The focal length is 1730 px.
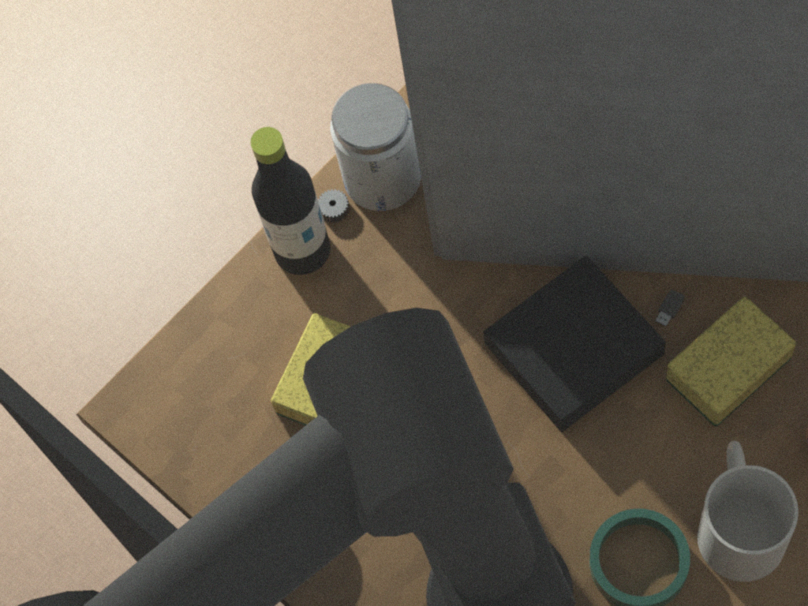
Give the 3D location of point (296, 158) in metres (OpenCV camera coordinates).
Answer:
(-0.158, -0.211, 2.538)

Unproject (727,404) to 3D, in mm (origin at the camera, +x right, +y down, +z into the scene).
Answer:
(308, 97, 1655)

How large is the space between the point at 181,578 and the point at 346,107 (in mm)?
709

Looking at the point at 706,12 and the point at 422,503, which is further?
the point at 706,12

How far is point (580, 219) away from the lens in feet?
5.47

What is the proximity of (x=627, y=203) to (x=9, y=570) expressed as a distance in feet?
3.64

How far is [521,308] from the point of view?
1718 millimetres

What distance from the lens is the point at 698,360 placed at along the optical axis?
1.67m

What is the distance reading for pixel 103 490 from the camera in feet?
5.00

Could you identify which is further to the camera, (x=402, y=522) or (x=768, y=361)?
(x=768, y=361)

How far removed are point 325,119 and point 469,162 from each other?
100.1 cm

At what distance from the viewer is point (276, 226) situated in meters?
1.69

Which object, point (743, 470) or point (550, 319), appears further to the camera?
point (550, 319)

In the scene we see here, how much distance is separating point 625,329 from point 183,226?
3.219 ft

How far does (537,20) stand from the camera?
1.36 meters

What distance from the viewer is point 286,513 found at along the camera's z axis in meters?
1.10

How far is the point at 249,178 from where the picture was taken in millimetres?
2531
